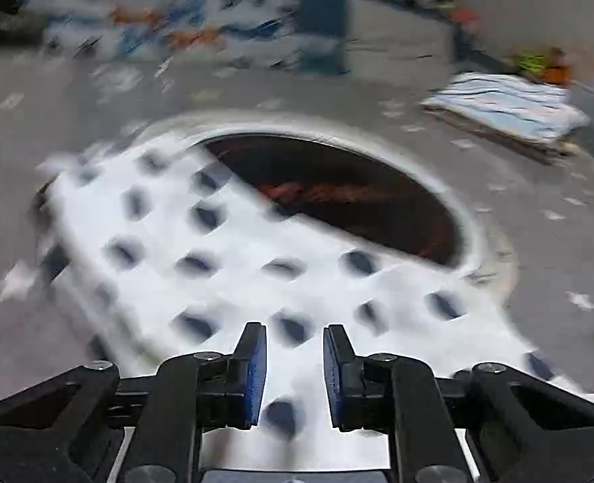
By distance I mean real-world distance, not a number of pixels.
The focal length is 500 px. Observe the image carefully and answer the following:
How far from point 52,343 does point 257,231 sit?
0.121m

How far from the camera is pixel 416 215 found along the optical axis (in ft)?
1.141

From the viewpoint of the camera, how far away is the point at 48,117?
0.357 m

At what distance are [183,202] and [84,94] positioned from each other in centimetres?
21.3

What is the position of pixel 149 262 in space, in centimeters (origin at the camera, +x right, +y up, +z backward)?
(-6.8, -1.0, -22.6)

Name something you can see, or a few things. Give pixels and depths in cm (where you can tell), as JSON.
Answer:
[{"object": "dark round plate", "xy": [339, 192]}, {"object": "spotted garment", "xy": [224, 239], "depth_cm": 25.4}]

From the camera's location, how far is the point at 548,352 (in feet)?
0.843

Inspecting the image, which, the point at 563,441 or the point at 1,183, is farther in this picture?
the point at 1,183

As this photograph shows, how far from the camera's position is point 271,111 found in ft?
1.472

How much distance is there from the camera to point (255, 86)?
501 mm

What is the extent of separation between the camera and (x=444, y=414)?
8.2cm

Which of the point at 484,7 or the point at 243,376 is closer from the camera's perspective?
the point at 243,376

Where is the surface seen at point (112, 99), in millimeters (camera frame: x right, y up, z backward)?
(-161, 123, -405)

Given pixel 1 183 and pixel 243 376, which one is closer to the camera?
pixel 243 376

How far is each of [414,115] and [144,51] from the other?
32.1 centimetres

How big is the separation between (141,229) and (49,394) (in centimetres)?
16.5

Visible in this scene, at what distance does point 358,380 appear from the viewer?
0.112 metres

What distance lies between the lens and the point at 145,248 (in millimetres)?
234
